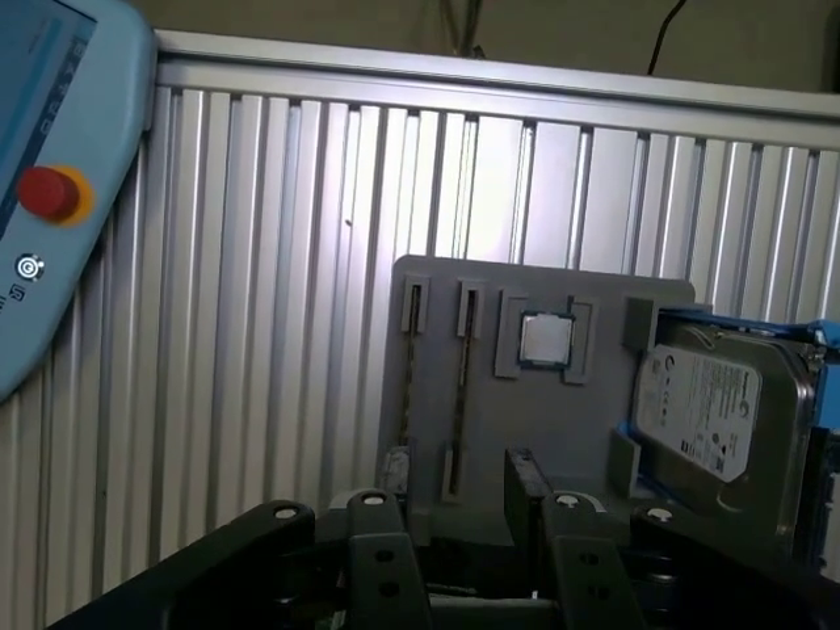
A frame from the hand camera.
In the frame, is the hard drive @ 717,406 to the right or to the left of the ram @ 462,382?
right
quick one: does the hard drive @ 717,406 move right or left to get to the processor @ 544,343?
left
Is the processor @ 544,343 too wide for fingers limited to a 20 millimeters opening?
yes
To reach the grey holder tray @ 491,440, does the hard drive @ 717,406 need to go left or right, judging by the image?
left
